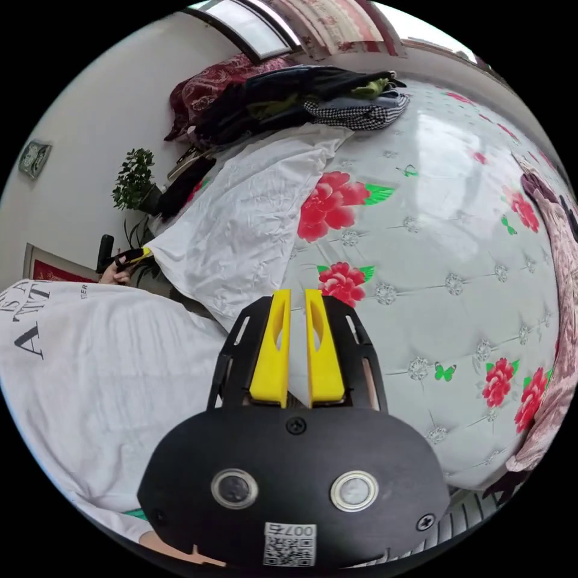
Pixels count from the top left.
The range offset of the spot at (150, 272) beyond the spot at (401, 224) is 93.4 centimetres.
The distance from the camera to the spot at (269, 433) is 4.2 centimetres.
As far as I can tell, the spot at (314, 426) is 4.3 centimetres from the camera.
The spot at (294, 419) lies at roughly 4.6 centimetres from the camera.
The range from the camera to the spot at (298, 317) is 27.4 centimetres.
Measured from the camera, the spot at (410, 326) is 20.0 centimetres away.
The 3D distance between the spot at (294, 419) and the spot at (401, 224) comes to 31.2 centimetres.
The distance of the spot at (314, 426) from the spot at (150, 272) is about 168.2 centimetres.
